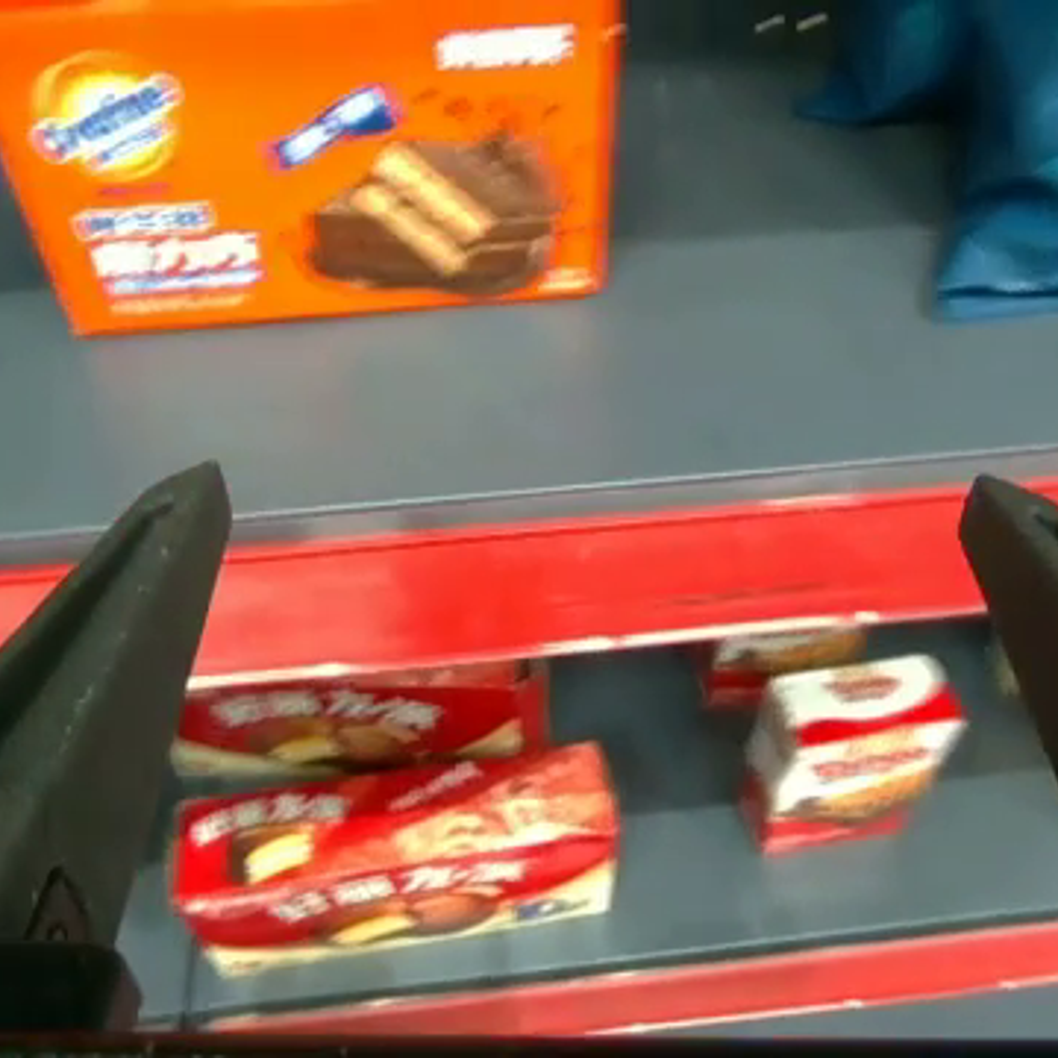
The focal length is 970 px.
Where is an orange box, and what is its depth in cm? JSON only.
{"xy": [286, 160], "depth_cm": 30.1}
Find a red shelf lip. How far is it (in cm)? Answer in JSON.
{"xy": [442, 598], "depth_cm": 27.8}
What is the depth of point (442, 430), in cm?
30.1
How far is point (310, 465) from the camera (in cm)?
28.9
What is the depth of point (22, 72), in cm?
26.7
